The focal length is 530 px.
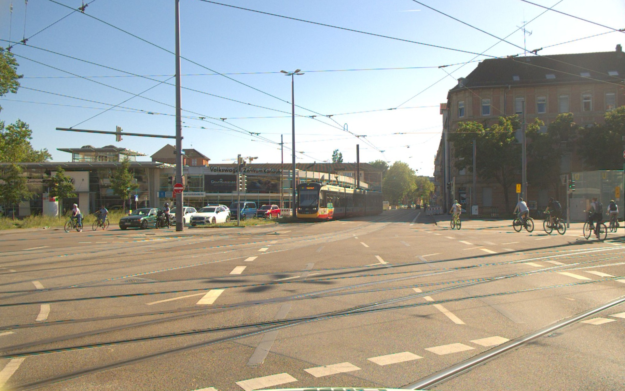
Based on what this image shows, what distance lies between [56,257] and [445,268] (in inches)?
439

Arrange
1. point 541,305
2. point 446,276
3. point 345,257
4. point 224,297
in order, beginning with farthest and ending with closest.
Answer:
point 345,257, point 446,276, point 224,297, point 541,305

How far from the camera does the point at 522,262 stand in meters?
13.0

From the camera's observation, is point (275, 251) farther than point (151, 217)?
No

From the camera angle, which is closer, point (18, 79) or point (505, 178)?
point (18, 79)

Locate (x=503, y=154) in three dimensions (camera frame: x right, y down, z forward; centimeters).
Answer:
(2052, -393, 5803)

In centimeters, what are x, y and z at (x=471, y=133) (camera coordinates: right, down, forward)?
(1688, -612, 5774)

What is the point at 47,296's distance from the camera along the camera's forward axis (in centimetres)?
868

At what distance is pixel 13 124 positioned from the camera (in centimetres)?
5477

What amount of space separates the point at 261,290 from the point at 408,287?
104 inches

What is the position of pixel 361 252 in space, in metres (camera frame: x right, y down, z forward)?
(1.33, 1.72, 15.79)

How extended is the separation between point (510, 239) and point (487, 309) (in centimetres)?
1403

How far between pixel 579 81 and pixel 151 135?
53.7 meters

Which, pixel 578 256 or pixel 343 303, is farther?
pixel 578 256

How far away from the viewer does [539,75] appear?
65938mm

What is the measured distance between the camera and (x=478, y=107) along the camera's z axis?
218 feet

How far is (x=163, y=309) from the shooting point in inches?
297

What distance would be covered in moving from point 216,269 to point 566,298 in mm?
7433

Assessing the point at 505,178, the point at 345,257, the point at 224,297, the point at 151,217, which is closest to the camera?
the point at 224,297

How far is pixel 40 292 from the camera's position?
9110 mm

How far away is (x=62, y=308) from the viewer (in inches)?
302

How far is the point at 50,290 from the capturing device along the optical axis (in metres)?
9.40

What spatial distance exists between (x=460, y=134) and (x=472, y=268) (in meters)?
48.4
